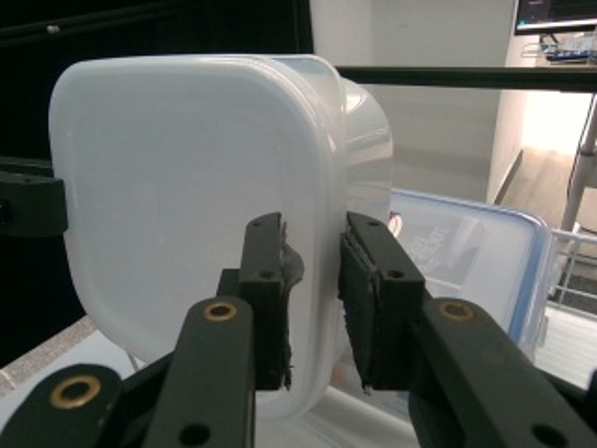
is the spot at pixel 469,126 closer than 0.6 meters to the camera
no
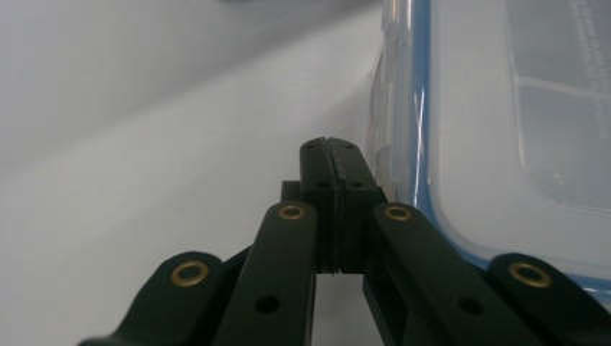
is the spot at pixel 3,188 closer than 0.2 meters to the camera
yes
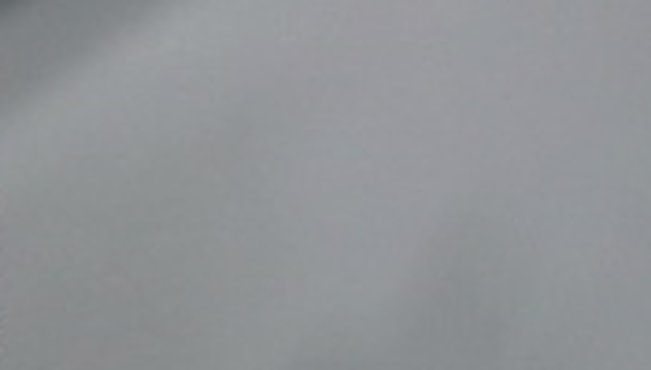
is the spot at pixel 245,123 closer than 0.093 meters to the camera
no
